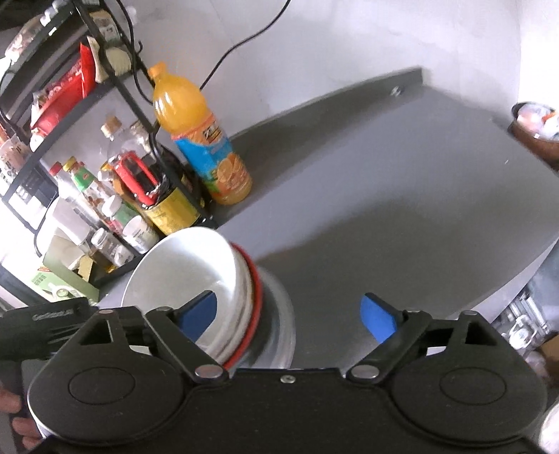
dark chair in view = no
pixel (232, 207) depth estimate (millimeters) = 483
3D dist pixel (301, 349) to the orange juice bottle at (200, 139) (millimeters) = 330
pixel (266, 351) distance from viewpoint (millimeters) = 239
